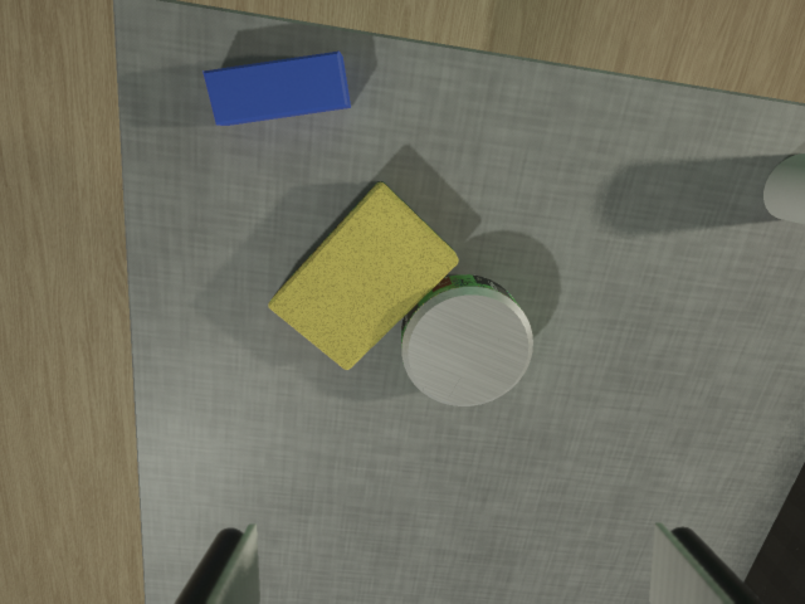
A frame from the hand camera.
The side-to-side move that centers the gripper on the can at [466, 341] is 2.8cm right.
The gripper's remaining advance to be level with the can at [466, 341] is 20.5cm.
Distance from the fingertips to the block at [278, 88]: 24.7cm.
